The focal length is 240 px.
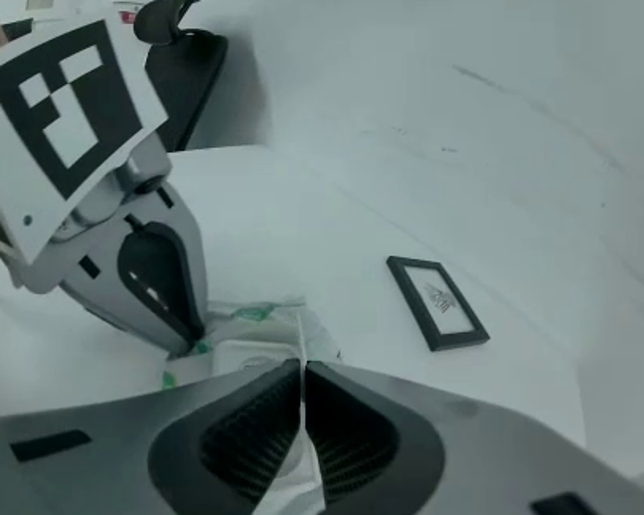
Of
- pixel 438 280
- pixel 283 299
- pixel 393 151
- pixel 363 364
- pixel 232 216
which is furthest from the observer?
pixel 393 151

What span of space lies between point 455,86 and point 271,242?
39.1cm

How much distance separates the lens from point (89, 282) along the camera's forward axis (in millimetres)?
90

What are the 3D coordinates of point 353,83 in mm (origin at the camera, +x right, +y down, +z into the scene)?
(68, -343, 410)

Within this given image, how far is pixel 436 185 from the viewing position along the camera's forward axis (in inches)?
16.03

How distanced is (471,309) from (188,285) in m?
0.373

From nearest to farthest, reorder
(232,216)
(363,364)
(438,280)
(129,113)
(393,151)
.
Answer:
(129,113) < (363,364) < (232,216) < (438,280) < (393,151)

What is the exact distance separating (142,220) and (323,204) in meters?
0.351

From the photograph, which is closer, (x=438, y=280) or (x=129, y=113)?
(x=129, y=113)

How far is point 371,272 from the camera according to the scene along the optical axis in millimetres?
339

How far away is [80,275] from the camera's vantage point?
0.085 meters

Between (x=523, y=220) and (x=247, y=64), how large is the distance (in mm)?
731

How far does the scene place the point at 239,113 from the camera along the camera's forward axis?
60.4 centimetres

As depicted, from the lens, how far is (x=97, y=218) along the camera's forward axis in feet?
0.264

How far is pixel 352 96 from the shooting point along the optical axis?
424mm

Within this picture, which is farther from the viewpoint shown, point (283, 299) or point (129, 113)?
point (283, 299)

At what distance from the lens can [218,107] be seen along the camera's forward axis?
63.9 centimetres

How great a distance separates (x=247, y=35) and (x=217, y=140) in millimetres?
337

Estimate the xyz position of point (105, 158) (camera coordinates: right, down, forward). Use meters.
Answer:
(-0.085, -0.039, 0.070)

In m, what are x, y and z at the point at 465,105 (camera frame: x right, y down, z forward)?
(0.239, -0.246, 0.325)

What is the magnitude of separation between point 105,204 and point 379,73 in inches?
18.88

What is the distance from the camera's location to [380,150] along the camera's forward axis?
1.441ft

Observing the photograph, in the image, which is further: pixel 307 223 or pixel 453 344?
pixel 307 223
